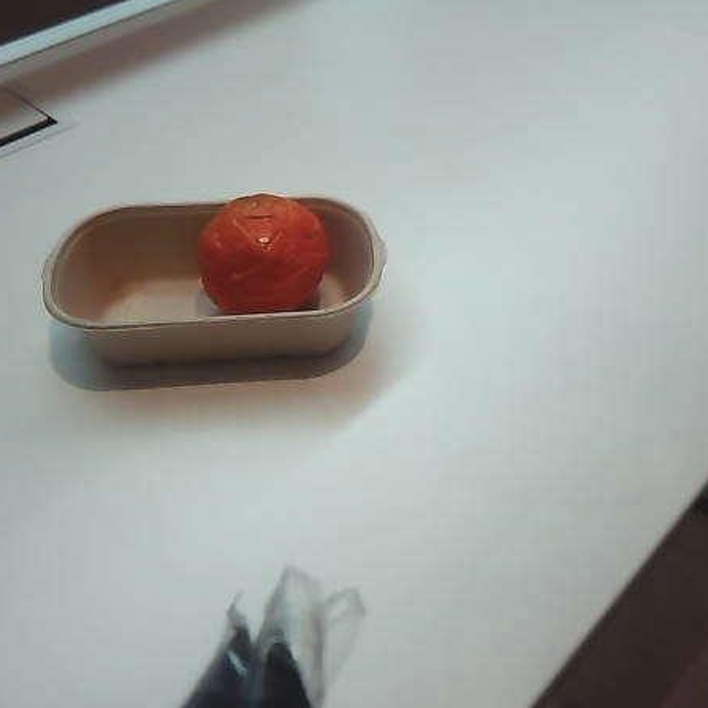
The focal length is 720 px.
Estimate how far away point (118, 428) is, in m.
0.39
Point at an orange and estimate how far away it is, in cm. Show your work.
Pixel: (265, 246)
Edges: (200, 253), (328, 253)
Apparent span = 328 - 200 = 128 px
True span ≈ 7.4 cm
Distance from the camera = focal length · true span / apparent span = 720 · 7.4 / 128 = 41.6 cm
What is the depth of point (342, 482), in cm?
36.1
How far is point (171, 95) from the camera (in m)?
0.65
